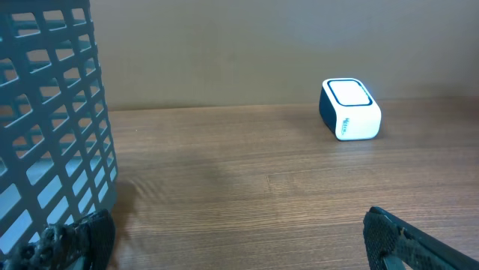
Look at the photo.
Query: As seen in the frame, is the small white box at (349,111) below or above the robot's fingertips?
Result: above
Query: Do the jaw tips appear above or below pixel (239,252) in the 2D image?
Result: above
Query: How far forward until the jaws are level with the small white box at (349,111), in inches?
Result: 13.9 in
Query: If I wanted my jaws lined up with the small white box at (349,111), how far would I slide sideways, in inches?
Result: right: 7.9 in
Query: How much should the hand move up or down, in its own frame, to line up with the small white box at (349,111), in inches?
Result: down: 3.4 in
